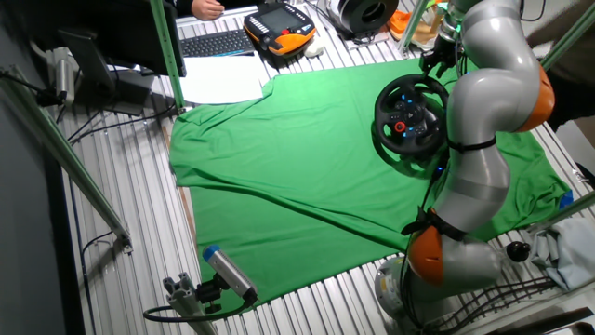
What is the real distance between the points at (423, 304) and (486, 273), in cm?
23.2
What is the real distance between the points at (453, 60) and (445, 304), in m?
0.76
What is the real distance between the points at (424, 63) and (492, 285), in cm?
68.4
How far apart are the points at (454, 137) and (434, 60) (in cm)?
46.8
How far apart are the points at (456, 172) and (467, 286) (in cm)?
26.1
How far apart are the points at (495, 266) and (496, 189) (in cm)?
19.8
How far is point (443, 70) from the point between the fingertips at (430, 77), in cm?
4.6
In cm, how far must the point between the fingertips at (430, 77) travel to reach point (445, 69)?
5.4
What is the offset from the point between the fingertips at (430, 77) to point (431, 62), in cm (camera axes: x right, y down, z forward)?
-1.7, -3.3, -6.4
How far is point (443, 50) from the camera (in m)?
1.27
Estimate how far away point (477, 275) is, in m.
0.96
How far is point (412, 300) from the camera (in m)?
1.15
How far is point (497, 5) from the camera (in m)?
0.97
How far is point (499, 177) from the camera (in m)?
0.91
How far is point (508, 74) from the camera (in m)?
0.90
